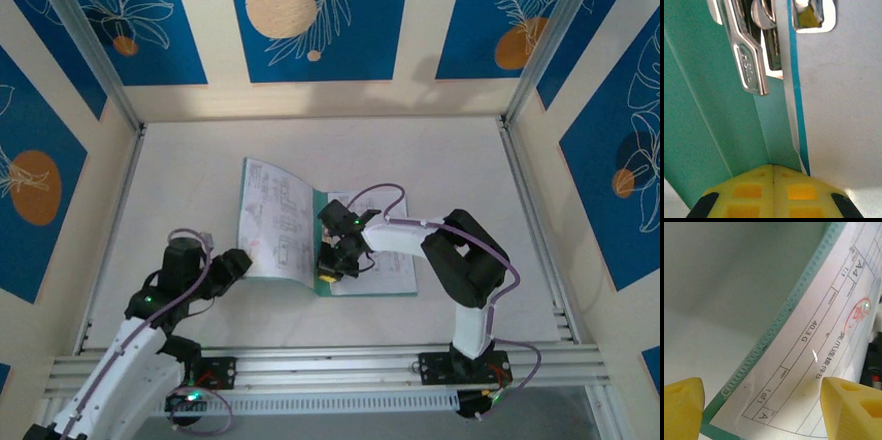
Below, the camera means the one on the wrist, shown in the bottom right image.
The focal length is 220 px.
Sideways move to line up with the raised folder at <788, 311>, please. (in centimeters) 1.1 centimeters right
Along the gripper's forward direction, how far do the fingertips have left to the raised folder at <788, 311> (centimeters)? 1.2 centimeters
